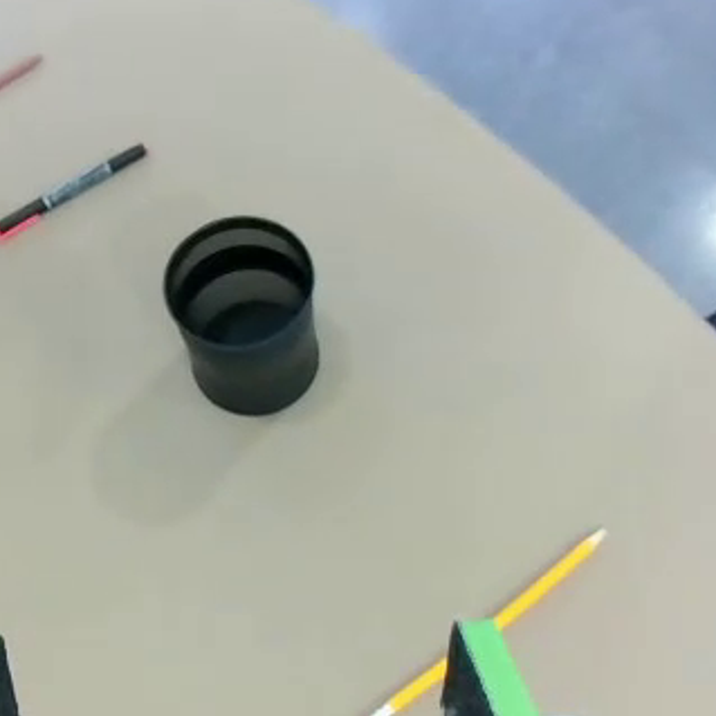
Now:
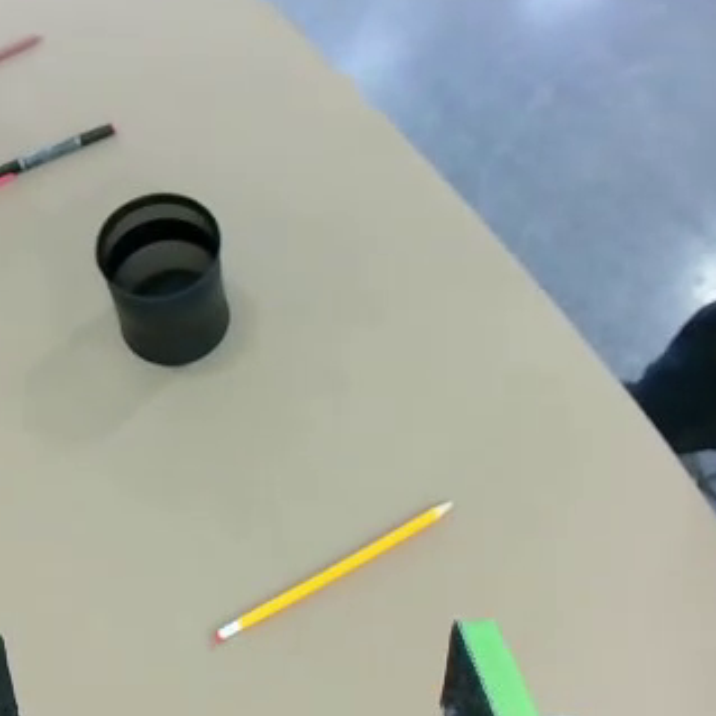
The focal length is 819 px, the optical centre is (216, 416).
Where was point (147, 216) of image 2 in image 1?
[216, 246]
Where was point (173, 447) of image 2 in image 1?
[280, 510]
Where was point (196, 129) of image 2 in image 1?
[238, 136]
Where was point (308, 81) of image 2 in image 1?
[352, 68]
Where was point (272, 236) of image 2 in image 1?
[349, 248]
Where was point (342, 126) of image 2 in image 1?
[400, 114]
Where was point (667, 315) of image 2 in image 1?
[711, 265]
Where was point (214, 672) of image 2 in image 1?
out of view
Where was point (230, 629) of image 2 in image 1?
[381, 714]
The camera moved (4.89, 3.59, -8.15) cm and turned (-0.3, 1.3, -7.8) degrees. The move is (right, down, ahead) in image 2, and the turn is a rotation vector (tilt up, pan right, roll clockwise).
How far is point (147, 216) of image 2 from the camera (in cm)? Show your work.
Match in image 1: (216, 246)
Lens distortion: small
Corrected for the turn = (216, 246) rotated by (0.3, -1.3, 7.8) degrees = (221, 242)
Shift in x = 221 - 147 = 74 px
Pixels from centre = 221 - 216 = 5 px
Depth = (focal length * move right - pixels from centre * move ahead) / shift = (819 * 4.89 - 5 * (-8.15)) / 74 = (4004.91 - (-40.75)) / 74 = 4045.66 / 74 = 54.7 cm
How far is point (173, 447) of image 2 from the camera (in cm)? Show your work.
Match in image 1: (280, 510)
Lens distortion: small
Corrected for the turn = (280, 510) rotated by (0.3, -1.3, 7.8) degrees = (248, 512)
Shift in x = 248 - 173 = 75 px
Pixels from centre = 248 - 216 = 32 px
Depth = (focal length * move right - pixels from centre * move ahead) / shift = (819 * 4.89 - 32 * (-8.15)) / 75 = (4004.91 - (-260.8)) / 75 = 4265.71 / 75 = 56.9 cm
